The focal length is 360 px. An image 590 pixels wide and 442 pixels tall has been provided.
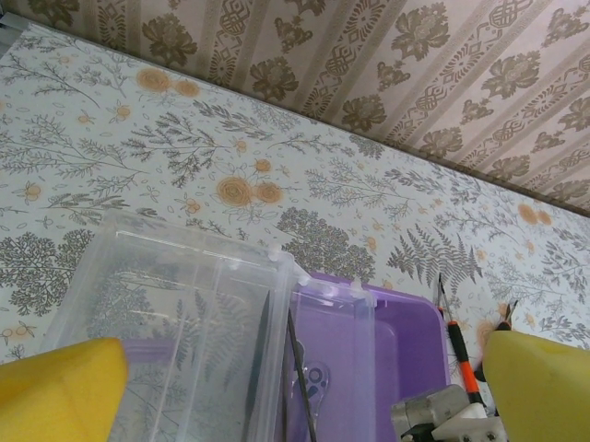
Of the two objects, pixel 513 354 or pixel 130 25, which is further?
pixel 130 25

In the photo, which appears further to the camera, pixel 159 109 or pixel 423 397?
pixel 159 109

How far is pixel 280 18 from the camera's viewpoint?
42.3 cm

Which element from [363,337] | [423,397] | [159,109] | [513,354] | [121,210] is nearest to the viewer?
[513,354]

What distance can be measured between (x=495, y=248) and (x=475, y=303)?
114 mm

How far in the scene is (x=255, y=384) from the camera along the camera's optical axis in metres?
0.326

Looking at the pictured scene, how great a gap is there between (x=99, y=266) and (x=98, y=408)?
0.276m

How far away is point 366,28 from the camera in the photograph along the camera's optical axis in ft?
1.395

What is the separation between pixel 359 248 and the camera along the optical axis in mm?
442

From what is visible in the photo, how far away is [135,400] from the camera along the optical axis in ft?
0.945

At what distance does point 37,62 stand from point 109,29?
0.099m

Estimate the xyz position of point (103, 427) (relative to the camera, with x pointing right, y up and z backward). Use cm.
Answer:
(-4.7, -5.0, -8.5)

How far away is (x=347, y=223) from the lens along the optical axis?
0.453 metres

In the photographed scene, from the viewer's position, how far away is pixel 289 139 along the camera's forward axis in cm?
48.4

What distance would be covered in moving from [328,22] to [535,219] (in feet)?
1.547

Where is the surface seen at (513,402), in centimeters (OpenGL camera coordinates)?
(5.0, -4.2, -8.2)

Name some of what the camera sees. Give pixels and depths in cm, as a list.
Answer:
- lid [175,313]: 33.0 cm
- case [406,341]: 38.1 cm
- orange-handled screwdriver [461,354]: 41.4 cm

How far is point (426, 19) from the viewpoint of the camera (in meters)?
0.412
